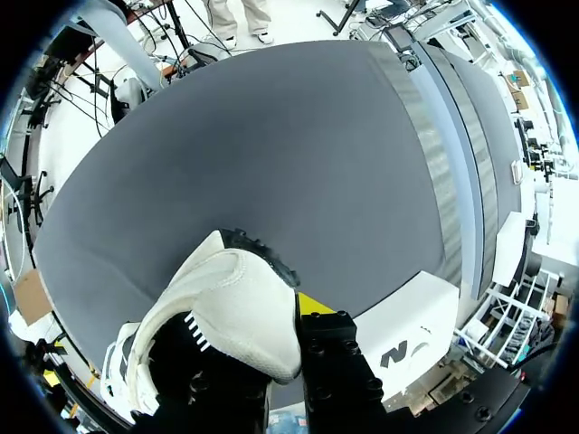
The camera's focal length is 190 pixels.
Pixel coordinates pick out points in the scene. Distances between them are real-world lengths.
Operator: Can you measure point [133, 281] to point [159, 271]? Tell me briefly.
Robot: Roughly 0.093 m.
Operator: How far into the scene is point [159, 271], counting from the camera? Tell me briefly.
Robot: That's 0.328 m.
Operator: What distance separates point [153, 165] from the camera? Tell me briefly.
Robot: Around 0.302 m.
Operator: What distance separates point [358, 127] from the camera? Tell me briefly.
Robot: Point [358, 127] sits about 0.355 m away.
